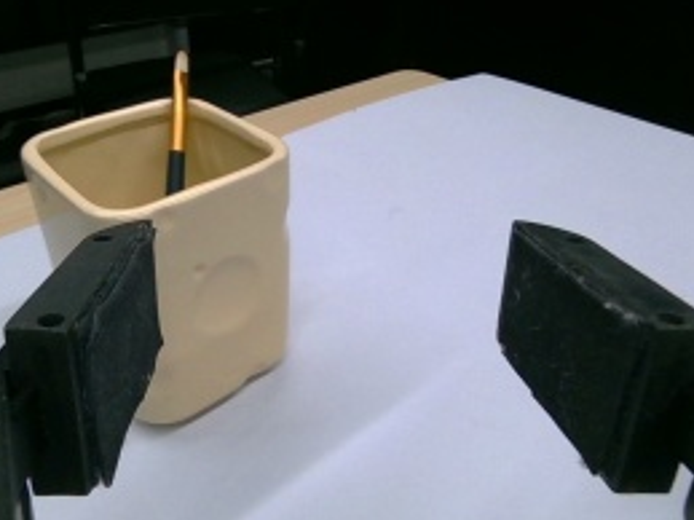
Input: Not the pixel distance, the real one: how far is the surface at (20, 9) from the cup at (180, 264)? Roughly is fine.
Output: approx 179 centimeters
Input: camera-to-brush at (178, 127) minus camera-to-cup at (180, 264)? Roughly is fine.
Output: 5 centimeters more distance.
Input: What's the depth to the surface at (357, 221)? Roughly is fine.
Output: 38 centimeters from the camera.
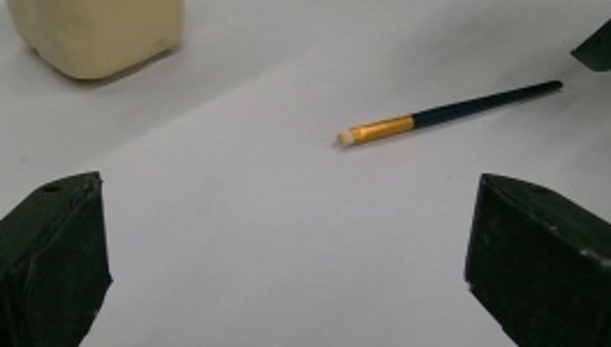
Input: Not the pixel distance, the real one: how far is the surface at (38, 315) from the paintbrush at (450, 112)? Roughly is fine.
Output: approx 25 centimeters
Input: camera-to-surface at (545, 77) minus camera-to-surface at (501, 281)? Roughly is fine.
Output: 23 centimeters more distance.
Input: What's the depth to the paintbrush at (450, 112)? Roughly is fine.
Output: 28 centimeters from the camera.
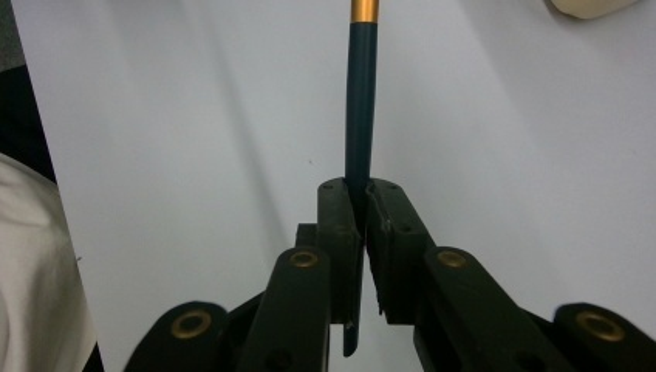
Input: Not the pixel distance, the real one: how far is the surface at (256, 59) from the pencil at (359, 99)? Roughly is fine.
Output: approx 13 centimeters
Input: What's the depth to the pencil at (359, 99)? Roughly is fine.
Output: 8 centimeters from the camera.
